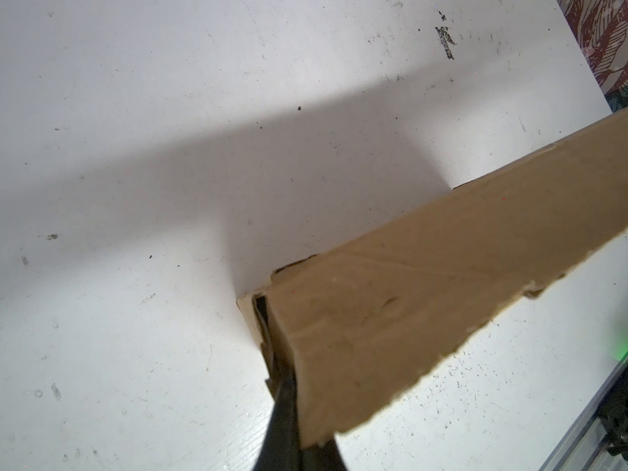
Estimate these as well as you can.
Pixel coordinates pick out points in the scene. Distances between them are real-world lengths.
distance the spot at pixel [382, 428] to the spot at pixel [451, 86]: 39.7 centimetres.
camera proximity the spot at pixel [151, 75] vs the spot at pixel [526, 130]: The spot at pixel [151, 75].
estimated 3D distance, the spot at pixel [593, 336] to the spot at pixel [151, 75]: 62.0 centimetres.
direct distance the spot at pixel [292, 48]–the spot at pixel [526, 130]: 35.5 centimetres.
